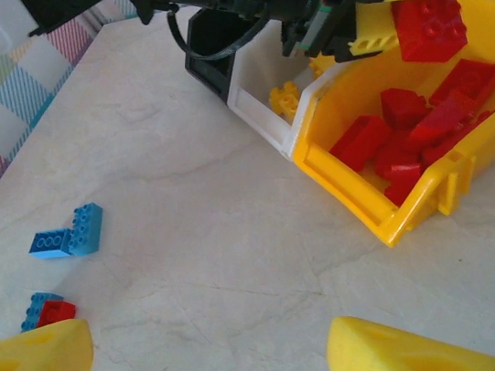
1. In the image, which vertical direction moves the gripper toward the yellow-orange bin located at 348,97?
up
2. quick one: does the blue lego located at 51,243 move right or left to get to the yellow-orange bin located at 348,97?
right
3. Would carrying the yellow-orange bin located at 348,97 to the blue lego located at 51,243 move it farther from the camera or closer to the camera?
farther
4. On screen, is the yellow-orange bin located at 348,97 positioned down or up compared with the blue lego located at 51,243?
up
